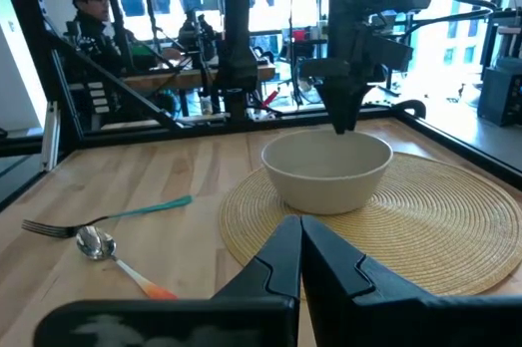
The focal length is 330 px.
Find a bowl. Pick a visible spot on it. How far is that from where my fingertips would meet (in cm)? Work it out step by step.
Where the fingertips would meet: pixel (308, 233), depth ≈ 10.9 cm
Bowl: pixel (323, 165), depth ≈ 50.4 cm
Ahead = object depth − fingertip depth = 50.4 − 10.9 = 39.5 cm
Right of the fingertips ≈ 6.3 cm
Down from the fingertips ≈ -3.9 cm
Total distance = √(ahead² + right² + down²) = √(39.5² + 6.3² + (-3.9)²) = 40.2 cm
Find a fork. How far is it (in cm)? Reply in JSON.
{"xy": [53, 230], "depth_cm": 41.5}
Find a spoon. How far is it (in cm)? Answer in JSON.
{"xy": [95, 242], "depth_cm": 36.3}
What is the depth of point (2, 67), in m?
3.46
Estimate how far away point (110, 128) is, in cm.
76.0
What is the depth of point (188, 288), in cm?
31.3
